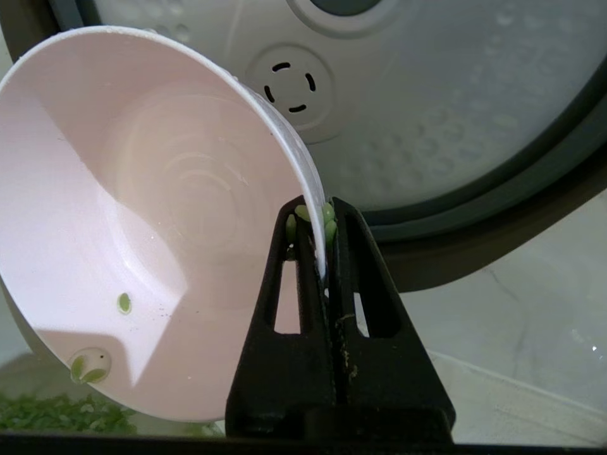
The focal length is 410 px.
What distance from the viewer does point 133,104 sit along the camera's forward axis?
152 mm

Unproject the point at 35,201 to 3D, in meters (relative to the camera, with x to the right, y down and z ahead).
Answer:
(-0.108, -0.010, 0.157)

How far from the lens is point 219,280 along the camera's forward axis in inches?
7.15

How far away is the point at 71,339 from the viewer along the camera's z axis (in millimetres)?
163

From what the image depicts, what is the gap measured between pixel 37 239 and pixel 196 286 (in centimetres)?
6.8

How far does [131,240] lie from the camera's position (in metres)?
0.18

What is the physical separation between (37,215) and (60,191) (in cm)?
1.3

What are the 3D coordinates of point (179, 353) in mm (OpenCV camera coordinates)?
(-54, 55, 174)

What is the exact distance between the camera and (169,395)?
162 mm

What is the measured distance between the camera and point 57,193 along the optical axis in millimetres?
163

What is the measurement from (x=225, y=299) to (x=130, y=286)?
0.04 meters

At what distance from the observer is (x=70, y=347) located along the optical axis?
16.2cm

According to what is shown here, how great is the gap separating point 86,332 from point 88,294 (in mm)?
16

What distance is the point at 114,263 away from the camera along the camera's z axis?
17.9 cm

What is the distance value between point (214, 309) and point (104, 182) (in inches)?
2.90

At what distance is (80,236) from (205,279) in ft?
0.19

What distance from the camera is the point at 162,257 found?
18.4 centimetres

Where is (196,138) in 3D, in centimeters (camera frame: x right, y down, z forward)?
(-4.2, -3.5, 15.9)
